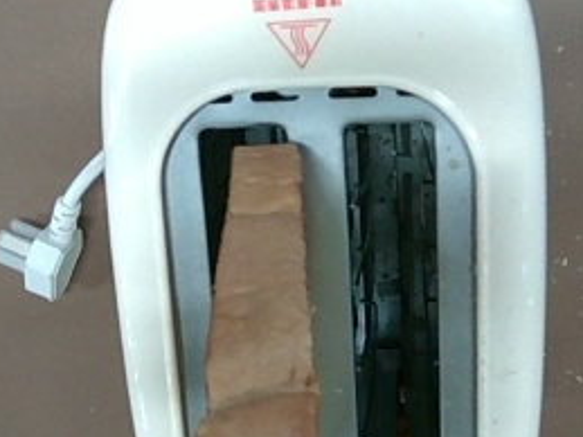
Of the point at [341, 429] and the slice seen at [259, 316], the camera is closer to the slice seen at [259, 316].
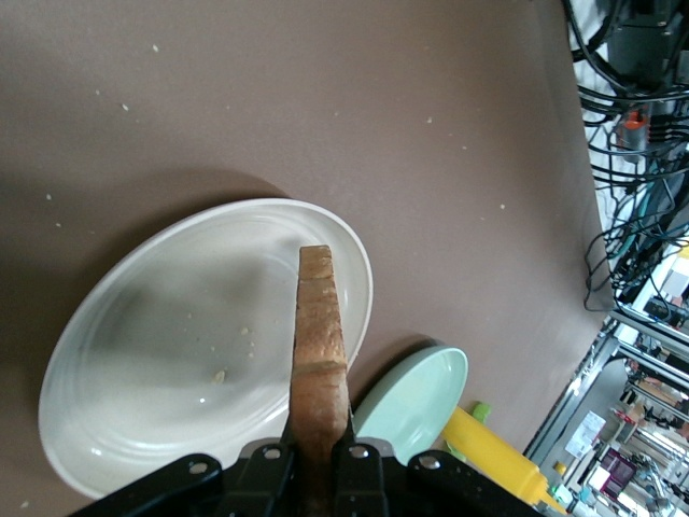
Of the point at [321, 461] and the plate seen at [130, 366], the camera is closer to the point at [321, 461].
